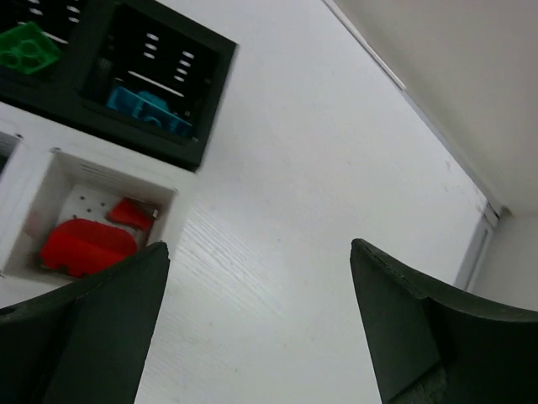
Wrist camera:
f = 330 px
* **distance, fingertips to the black container near 139,59:** 229 millimeters
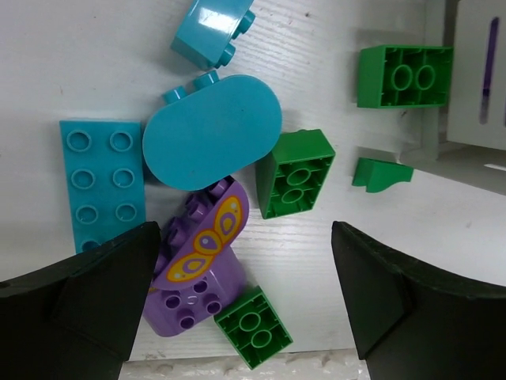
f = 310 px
* **distance, fingertips to the purple lego near 199,272:** 31 millimeters
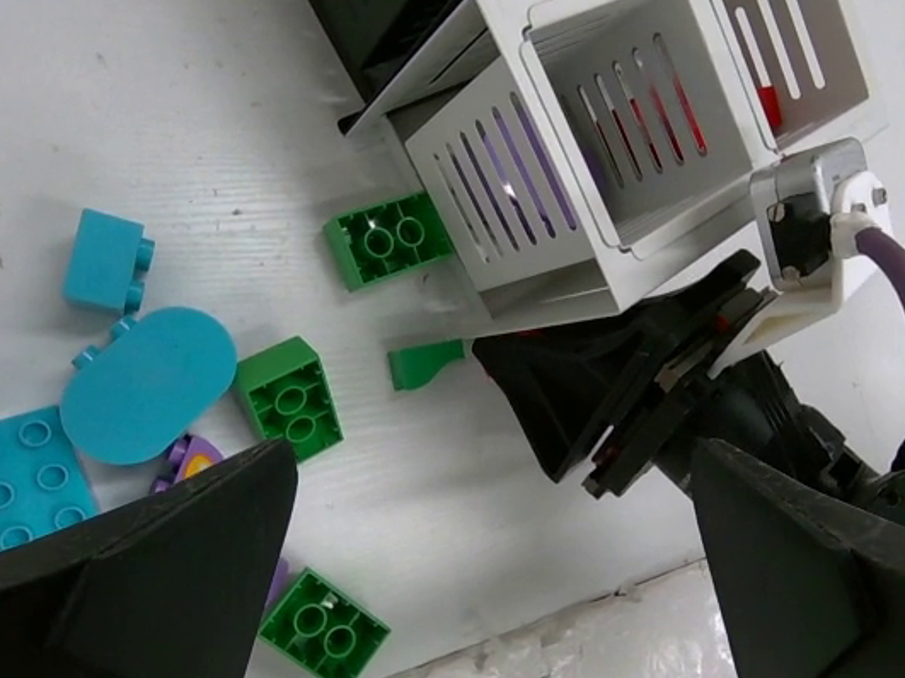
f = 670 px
* **distance, fingertips to the purple lego near 190,455:** 145 millimeters
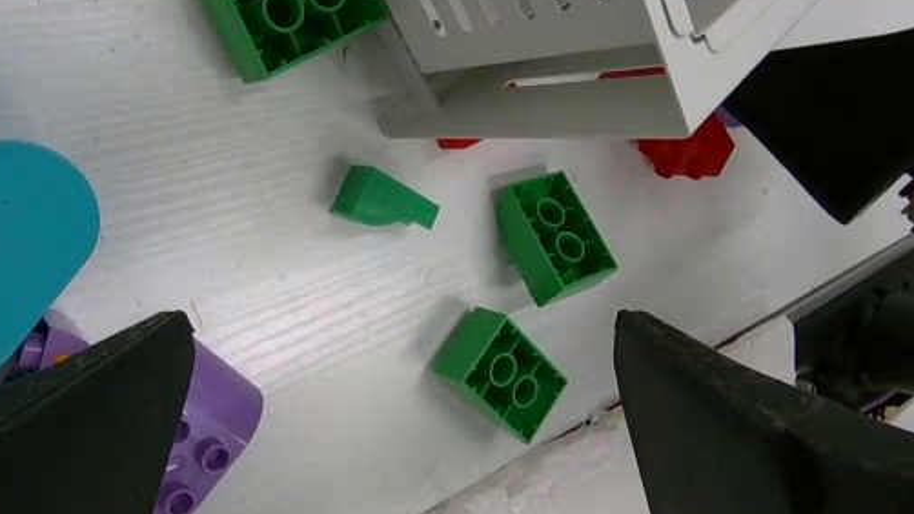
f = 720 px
* **distance, fingertips to the purple lego near 224,403:** 97 millimeters
